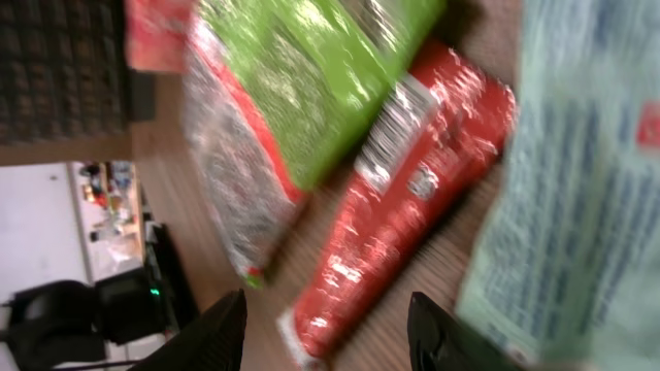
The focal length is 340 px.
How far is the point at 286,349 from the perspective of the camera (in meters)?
0.20

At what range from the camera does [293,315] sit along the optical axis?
0.15 meters

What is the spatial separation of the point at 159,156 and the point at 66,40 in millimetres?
173

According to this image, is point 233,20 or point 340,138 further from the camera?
point 233,20

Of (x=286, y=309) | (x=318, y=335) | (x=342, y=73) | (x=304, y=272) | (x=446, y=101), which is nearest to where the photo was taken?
(x=446, y=101)

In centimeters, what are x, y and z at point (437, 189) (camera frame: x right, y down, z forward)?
(2.9, 0.1, 8.7)

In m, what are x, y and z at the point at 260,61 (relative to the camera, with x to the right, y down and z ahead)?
(-0.029, -0.054, 0.145)

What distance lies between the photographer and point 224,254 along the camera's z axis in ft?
0.90

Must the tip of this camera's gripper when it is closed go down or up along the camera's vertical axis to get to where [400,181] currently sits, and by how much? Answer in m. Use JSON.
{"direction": "up", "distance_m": 0.036}

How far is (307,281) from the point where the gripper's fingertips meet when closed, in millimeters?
70

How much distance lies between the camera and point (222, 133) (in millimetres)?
171

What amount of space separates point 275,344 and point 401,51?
0.19 meters

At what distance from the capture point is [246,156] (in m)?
0.16

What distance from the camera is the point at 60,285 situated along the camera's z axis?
370 mm

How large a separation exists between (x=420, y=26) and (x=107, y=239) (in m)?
2.23

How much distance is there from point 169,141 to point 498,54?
40.3 centimetres

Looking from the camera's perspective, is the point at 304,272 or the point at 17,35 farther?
the point at 17,35

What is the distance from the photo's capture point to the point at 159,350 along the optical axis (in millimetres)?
61

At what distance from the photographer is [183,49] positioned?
23.3 cm

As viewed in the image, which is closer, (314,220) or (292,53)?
(292,53)

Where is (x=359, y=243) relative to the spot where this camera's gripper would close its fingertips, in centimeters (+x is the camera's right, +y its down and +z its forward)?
(1.1, -1.5, 1.6)

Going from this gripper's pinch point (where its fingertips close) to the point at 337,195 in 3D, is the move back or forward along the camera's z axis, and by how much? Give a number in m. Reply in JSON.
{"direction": "forward", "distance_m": 0.039}

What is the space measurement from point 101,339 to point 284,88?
35.5cm

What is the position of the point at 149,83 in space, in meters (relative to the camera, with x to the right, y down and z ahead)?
(-0.247, -0.140, 0.461)

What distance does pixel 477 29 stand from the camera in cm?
8.0

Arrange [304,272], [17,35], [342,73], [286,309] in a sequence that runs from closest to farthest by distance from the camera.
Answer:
[342,73] → [304,272] → [286,309] → [17,35]

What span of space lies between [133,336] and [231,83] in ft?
1.13
